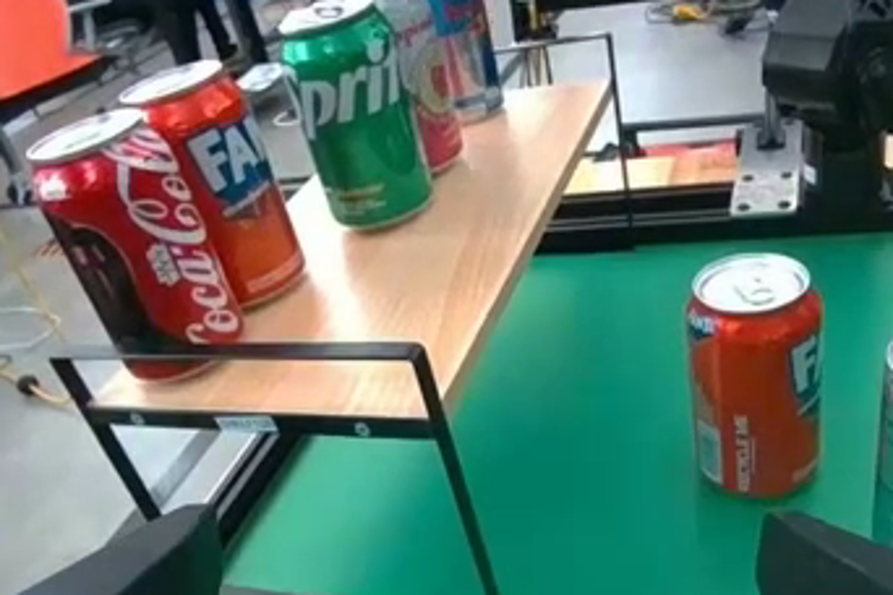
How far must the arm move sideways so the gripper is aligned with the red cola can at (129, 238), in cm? Looks like 13.7 cm to the left.
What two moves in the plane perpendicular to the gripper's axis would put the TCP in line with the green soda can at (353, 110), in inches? To center the green soda can at (353, 110) on the tool axis, the gripper moves 1.8 in to the left and 1.8 in up.
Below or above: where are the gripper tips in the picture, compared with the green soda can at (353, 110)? The gripper tips appear below the green soda can at (353, 110) in the picture.
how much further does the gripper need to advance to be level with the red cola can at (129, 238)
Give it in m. Approximately 0.277 m.
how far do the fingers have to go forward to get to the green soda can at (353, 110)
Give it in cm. The green soda can at (353, 110) is 38.8 cm ahead.
